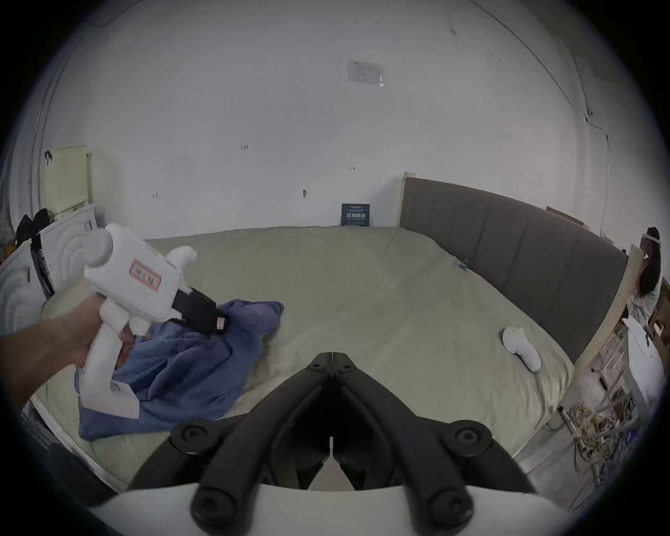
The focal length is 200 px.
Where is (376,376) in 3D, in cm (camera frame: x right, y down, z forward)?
(6.9, 18.1, 29.9)

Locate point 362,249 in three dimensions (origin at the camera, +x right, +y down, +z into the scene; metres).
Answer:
(0.106, -0.074, 0.766)

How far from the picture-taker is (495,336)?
1.122ft

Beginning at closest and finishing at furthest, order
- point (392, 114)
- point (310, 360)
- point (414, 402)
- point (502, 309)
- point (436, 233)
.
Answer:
point (414, 402) < point (310, 360) < point (502, 309) < point (436, 233) < point (392, 114)

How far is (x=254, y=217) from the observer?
107.2cm

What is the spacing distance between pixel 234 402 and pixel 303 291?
0.314m

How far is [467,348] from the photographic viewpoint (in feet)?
1.086

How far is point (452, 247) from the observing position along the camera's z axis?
0.698 meters

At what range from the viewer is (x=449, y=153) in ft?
3.548

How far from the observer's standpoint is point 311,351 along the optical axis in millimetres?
339

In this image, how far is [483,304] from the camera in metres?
0.441

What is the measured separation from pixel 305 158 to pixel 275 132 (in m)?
0.232

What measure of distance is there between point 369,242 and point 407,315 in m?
0.476

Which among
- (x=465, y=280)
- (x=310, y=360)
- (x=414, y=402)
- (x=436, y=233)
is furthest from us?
(x=436, y=233)

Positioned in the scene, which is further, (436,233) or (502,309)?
(436,233)

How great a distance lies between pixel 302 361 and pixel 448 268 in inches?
21.59

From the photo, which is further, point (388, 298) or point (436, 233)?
point (436, 233)

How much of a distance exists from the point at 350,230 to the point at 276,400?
3.269 ft

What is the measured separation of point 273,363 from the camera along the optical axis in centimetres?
30.8

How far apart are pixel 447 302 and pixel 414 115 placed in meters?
1.168

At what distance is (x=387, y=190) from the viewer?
45.12 inches

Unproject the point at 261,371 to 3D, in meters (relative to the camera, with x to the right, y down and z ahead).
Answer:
(-0.124, 0.173, 0.290)
